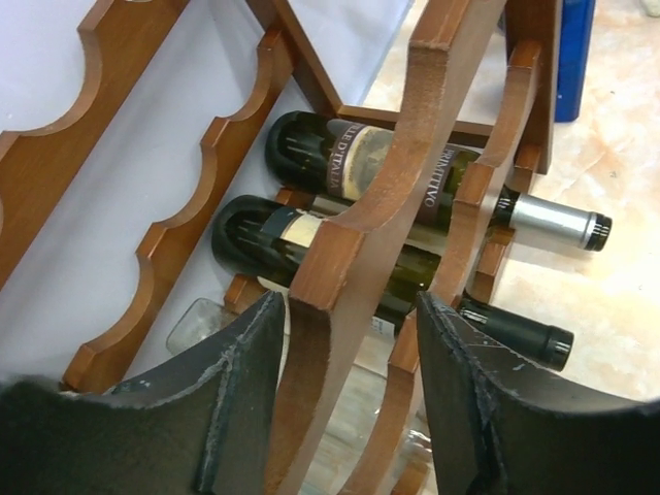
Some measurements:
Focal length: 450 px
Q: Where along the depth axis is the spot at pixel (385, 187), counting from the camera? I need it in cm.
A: 15.3 cm
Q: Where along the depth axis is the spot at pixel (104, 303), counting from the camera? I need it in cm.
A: 32.8 cm
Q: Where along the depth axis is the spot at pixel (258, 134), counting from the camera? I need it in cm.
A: 37.6 cm
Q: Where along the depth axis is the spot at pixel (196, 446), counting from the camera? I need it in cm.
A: 6.3 cm
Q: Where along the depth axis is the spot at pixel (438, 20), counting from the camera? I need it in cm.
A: 15.0 cm
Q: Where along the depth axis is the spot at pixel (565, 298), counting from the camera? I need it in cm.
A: 33.9 cm
